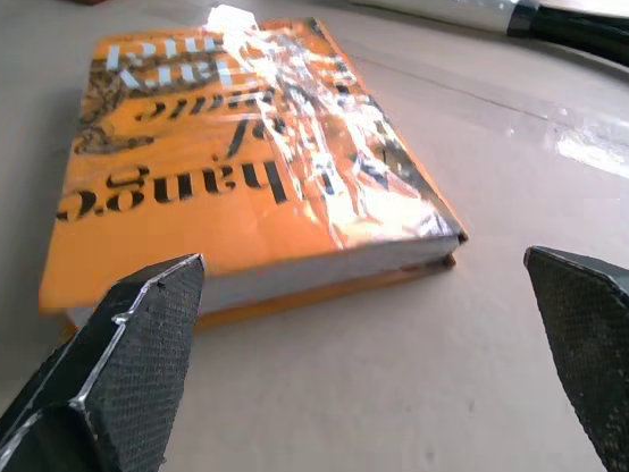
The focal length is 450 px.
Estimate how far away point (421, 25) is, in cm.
36.4
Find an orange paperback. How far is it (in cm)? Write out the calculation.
Location: (240, 148)
Edges: (63, 187), (413, 156)
Size in pixels = sqrt((413 - 63)^2 + (187 - 156)^2) = 351 px
Physical size ≈ 13.4 cm
Depth = focal length * physical size / size in pixels = 450 * 13.4 / 351 = 17.2 cm
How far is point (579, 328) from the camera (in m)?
0.081
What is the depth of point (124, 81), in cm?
21.7
